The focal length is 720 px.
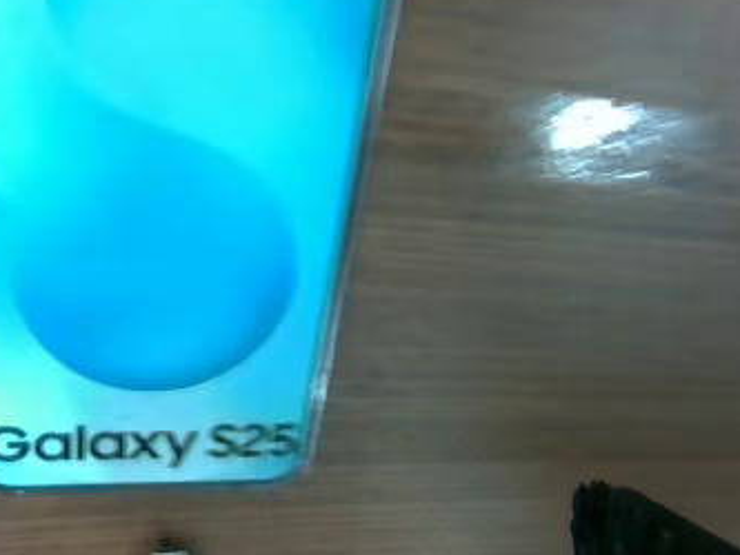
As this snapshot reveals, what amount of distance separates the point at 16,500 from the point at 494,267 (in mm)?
114

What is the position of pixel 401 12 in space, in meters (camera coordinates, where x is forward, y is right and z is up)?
(0.128, 0.005, 0.047)

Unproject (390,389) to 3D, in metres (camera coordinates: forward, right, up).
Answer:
(0.166, 0.004, -0.025)

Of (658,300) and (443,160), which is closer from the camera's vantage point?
(443,160)

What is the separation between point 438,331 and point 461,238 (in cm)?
2.2

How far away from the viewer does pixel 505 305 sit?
16.6cm

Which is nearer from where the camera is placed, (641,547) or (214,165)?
(641,547)

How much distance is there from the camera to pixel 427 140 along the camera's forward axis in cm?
14.1

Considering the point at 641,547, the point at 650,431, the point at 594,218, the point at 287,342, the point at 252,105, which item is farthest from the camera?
the point at 650,431

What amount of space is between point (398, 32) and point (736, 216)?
0.10 meters

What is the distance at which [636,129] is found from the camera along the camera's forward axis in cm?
15.7

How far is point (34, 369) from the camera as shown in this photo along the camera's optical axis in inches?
4.96

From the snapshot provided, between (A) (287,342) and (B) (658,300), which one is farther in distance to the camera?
(B) (658,300)

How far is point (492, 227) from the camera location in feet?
0.51

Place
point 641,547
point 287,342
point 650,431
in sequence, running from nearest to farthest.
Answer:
point 641,547 → point 287,342 → point 650,431

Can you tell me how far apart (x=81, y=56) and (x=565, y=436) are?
0.481 feet

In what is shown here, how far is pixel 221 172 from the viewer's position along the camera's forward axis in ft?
0.40

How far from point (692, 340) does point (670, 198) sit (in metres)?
0.04

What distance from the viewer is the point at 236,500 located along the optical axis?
0.17 meters

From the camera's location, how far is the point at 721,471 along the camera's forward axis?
0.717 ft

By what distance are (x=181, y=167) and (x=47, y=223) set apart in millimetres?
24

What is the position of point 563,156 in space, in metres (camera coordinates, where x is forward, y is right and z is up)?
(0.154, 0.038, 0.025)

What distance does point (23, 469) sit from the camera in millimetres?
135
